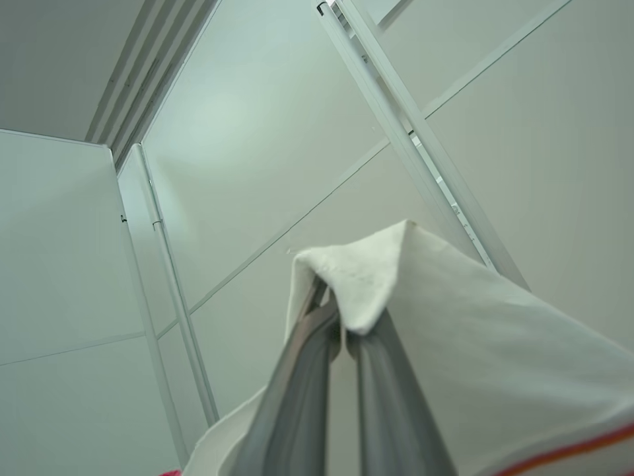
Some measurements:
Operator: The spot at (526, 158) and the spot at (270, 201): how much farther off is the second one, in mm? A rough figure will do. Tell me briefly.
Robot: Just about 297 millimeters.
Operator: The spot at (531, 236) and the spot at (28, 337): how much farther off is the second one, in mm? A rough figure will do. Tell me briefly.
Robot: Just about 290 millimeters.
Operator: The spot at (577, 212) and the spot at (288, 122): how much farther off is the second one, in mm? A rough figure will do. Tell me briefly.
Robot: Just about 278 millimeters.
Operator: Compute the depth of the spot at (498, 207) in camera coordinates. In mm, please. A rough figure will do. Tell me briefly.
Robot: Roughly 512 millimeters from the viewpoint.
